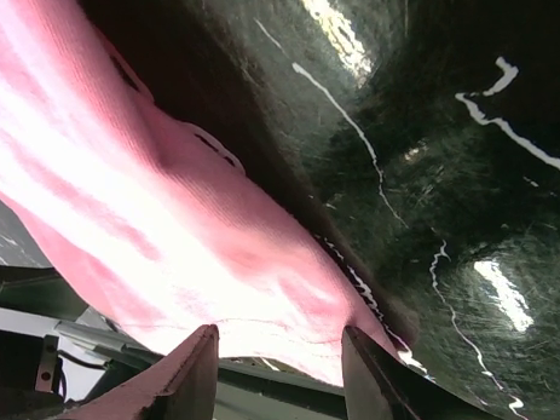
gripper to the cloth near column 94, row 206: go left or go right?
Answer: left
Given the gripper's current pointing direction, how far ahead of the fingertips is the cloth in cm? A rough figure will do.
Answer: 5
